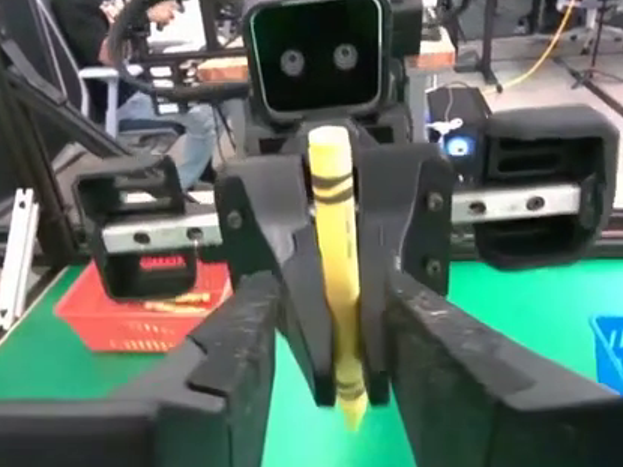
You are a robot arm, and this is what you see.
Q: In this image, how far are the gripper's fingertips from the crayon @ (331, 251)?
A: 1.1 cm
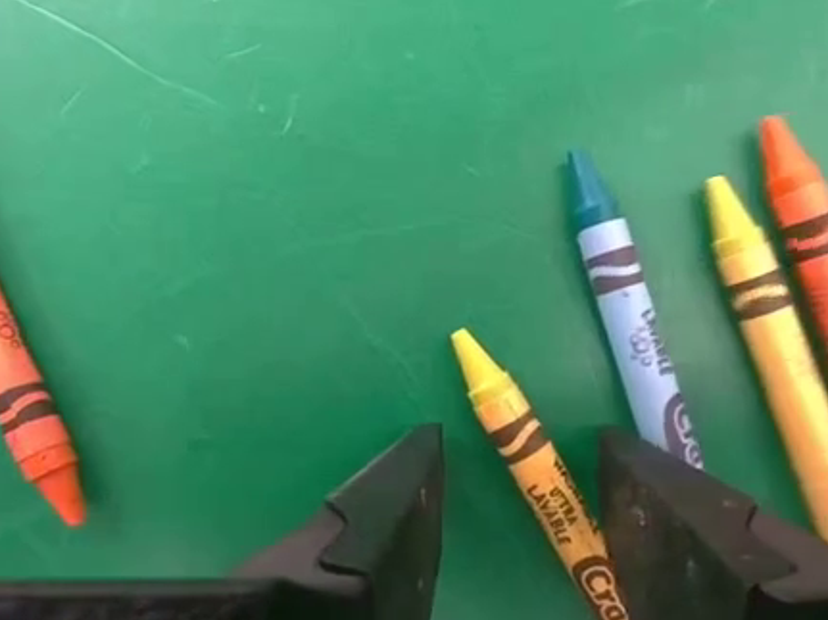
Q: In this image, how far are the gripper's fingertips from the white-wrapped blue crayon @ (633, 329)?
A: 2.9 cm
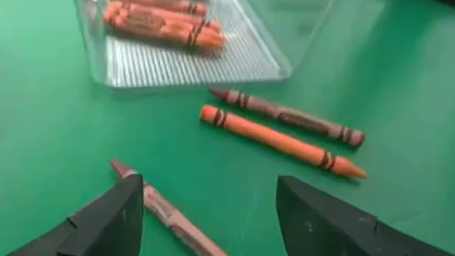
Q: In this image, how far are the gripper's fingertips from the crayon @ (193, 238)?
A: 4.3 cm
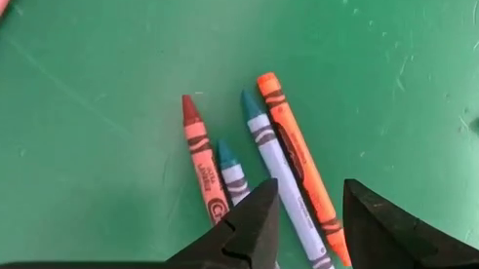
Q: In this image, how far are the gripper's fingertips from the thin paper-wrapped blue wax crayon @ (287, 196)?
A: 2.7 cm
